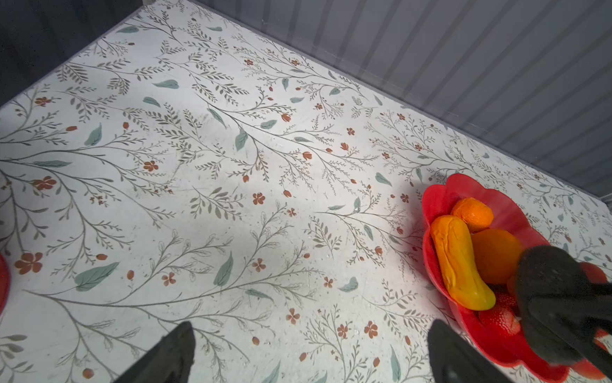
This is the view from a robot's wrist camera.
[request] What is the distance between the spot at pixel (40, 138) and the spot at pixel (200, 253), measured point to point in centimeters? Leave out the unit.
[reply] 20.6
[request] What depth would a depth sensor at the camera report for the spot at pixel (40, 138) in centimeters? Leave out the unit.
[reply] 25.8
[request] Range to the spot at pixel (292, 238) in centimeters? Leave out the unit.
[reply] 28.9
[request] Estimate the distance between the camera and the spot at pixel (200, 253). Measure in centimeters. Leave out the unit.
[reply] 25.0
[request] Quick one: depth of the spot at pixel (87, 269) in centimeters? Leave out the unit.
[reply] 21.5
